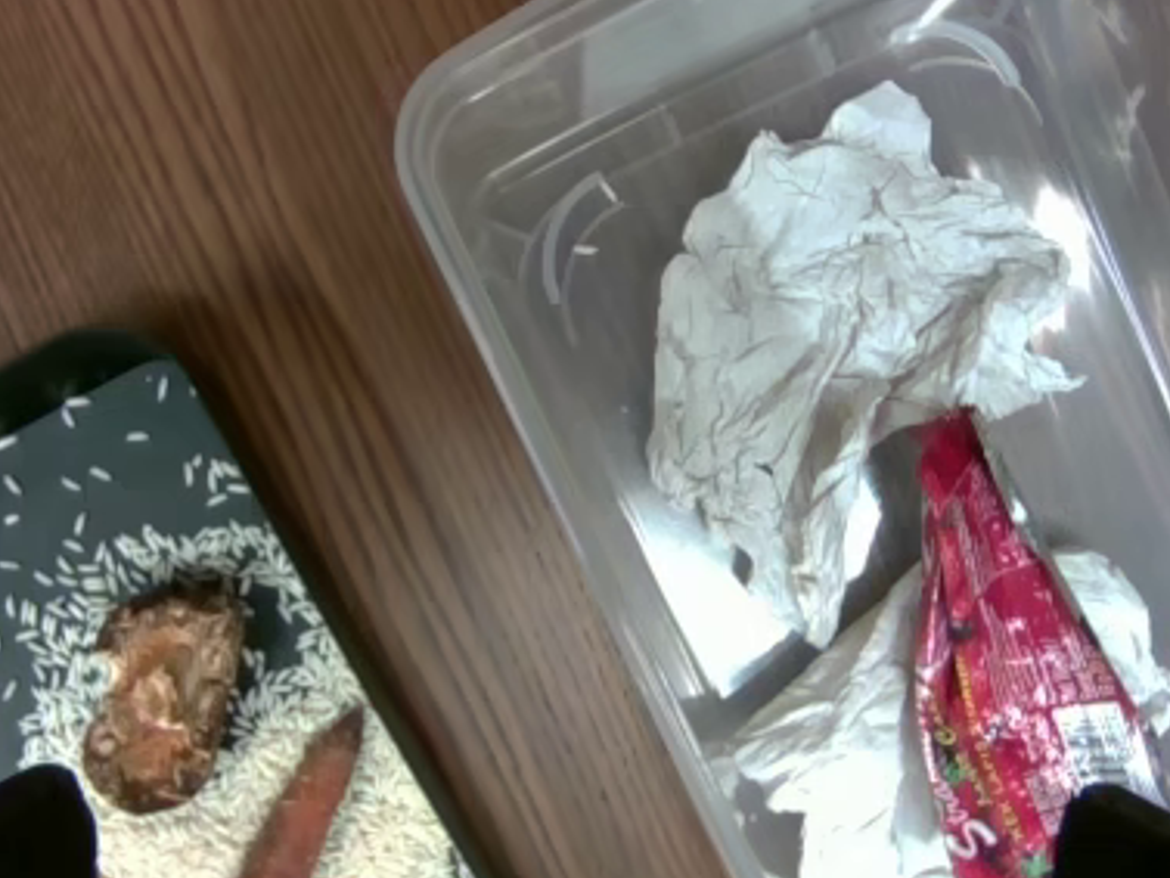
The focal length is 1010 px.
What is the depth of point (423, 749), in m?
0.313
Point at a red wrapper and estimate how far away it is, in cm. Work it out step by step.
Pixel: (1031, 730)
Endpoints: (916, 679), (1090, 637)
Size in the image = sqrt((1090 - 916)^2 + (679 - 637)^2) = 179 px
Actual size ≈ 4.8 cm
Depth = focal length * actual size / size in the image = 1010 * 4.8 / 179 = 27.1 cm
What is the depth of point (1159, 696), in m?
0.285
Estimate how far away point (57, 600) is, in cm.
29.8
